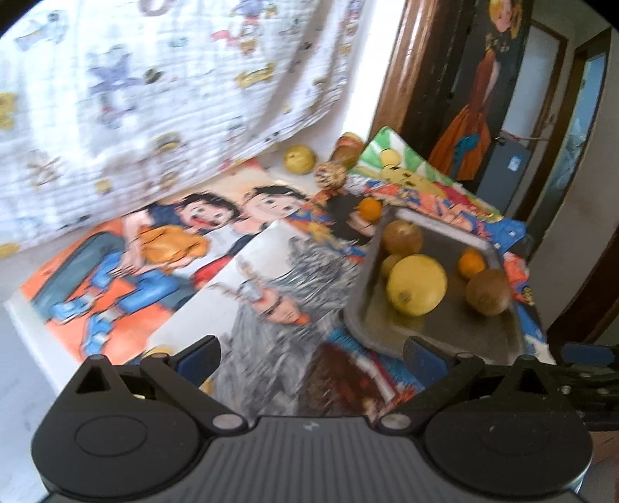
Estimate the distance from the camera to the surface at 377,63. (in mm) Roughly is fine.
~570 millimeters
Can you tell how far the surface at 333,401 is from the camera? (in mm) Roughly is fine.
~179 millimeters
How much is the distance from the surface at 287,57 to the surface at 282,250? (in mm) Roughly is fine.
~273 millimeters
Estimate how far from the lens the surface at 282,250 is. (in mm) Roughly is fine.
~288 millimeters
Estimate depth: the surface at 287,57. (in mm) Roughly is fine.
~316 millimeters
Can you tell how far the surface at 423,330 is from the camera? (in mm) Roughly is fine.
~258 millimeters
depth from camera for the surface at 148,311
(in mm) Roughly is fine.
~199 millimeters
